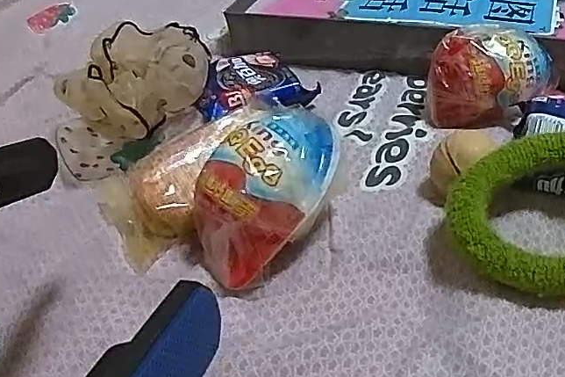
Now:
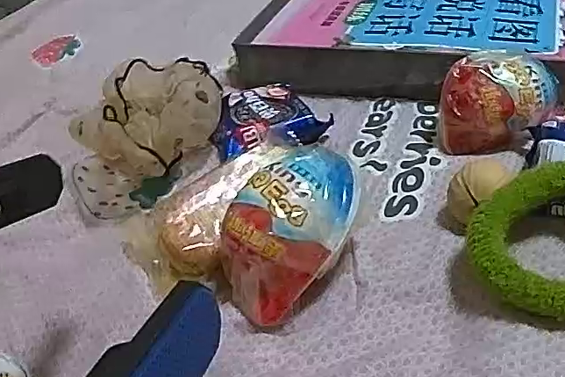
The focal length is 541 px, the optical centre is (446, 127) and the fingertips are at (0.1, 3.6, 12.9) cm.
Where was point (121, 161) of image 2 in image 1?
[104, 122]
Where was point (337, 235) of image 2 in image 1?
[312, 198]
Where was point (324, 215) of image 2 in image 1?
[299, 176]
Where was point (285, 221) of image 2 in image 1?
[259, 180]
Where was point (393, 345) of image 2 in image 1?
[365, 315]
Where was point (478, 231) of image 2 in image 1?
[458, 199]
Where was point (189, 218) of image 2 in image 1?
[166, 177]
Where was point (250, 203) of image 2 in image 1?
[225, 160]
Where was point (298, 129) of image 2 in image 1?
[284, 96]
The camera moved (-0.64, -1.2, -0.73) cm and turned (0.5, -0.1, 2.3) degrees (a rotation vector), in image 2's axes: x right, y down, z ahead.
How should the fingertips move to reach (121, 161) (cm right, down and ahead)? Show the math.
Match in image 1: (104, 122)
Lens distortion: too large to triangulate
Estimated depth ≈ 26.6 cm
Right of the camera ≈ -18.5 cm
Down from the camera ≈ 1.9 cm
Offset = (right, down, depth) - fingertips = (-18.5, 1.9, 26.6) - (0.1, 3.6, 12.9) = (-18.6, -1.7, 13.7) cm
Between the fingers? no
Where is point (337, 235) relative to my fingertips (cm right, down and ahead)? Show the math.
Match in image 1: (312, 198)
Lens distortion: small
Without the rotation = (312, 198) rotated by (-0.5, 0.1, -2.3) degrees = (316, 208)
Shift in y = 208 - 235 = -27 px
Pixels from centre = 208 - 127 = 81 px
Depth = (focal length × move down - pixels from centre × move ahead) / shift = (541 × (-1.2) - 81 × (-0.73)) / (-27) = (-649.2 - (-59.13)) / (-27) = -590.07 / (-27) = 21.9 cm
Right of the camera ≈ -4.6 cm
Down from the camera ≈ 4.5 cm
Offset = (right, down, depth) - fingertips = (-4.6, 4.5, 21.9) - (0.1, 3.6, 12.9) = (-4.7, 0.9, 9.0) cm
Between the fingers? no
